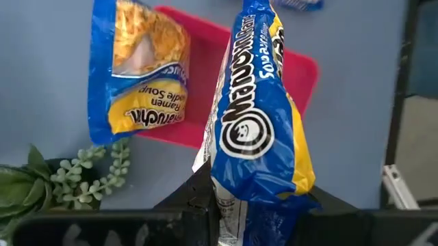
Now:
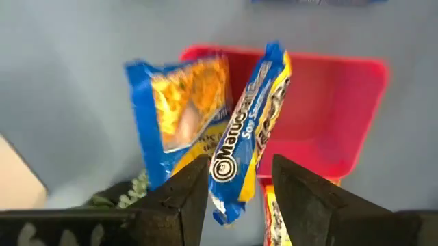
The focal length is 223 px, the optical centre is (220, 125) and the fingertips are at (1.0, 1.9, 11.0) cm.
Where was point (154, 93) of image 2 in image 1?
[117, 12]
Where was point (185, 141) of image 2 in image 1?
[135, 70]
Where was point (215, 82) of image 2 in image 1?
[175, 39]
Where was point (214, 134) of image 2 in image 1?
[164, 91]
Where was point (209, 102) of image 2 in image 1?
[165, 52]
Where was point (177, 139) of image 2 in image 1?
[127, 66]
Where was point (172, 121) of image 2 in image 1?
[127, 44]
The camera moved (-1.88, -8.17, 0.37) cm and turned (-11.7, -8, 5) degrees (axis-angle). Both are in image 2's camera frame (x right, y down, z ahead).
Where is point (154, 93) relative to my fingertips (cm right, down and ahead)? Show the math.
Same point in image 1: (117, 12)
Lens distortion: small
Corrected for the turn = (117, 12) rotated by (11.7, 8, -5) degrees = (130, -34)
Disparity in y = -34 - 93 = -127 px
Pixels from centre = -34 - 125 = -159 px
Depth = (focal length * move down - pixels from centre * move ahead) / disparity = (223 * (-8.17) - (-159) * 0.37) / (-127) = (-1821.91 - (-58.83)) / (-127) = -1763.08 / (-127) = 13.9 cm
Right of the camera = (x - centre x) * depth / focal length = (154 - 220) * 13.9 / 223 = -4.1 cm
Down from the camera = (y - centre y) * depth / focal length = (93 - 125) * 13.9 / 223 = -2.0 cm
Offset = (right, down, depth) - fingertips = (-4.1, -2.0, 13.9) - (1.0, 1.9, 11.0) = (-5.1, -3.9, 2.9) cm
Between the fingers? no
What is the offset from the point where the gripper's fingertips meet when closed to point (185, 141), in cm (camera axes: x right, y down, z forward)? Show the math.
Same point in image 1: (135, 70)
Lens distortion: small
Corrected for the turn = (135, 70) rotated by (11.7, 8, -5) degrees = (158, 29)
Disparity in y = 29 - 141 = -112 px
Pixels from centre = 29 - 125 = -96 px
Depth = (focal length * move down - pixels from centre * move ahead) / disparity = (223 * (-8.17) - (-96) * 0.37) / (-112) = (-1821.91 - (-35.52)) / (-112) = -1786.39 / (-112) = 15.9 cm
Right of the camera = (x - centre x) * depth / focal length = (185 - 220) * 15.9 / 223 = -2.5 cm
Down from the camera = (y - centre y) * depth / focal length = (141 - 125) * 15.9 / 223 = 1.1 cm
Offset = (right, down, depth) - fingertips = (-2.5, 1.1, 15.9) - (1.0, 1.9, 11.0) = (-3.5, -0.8, 4.9) cm
Between the fingers? no
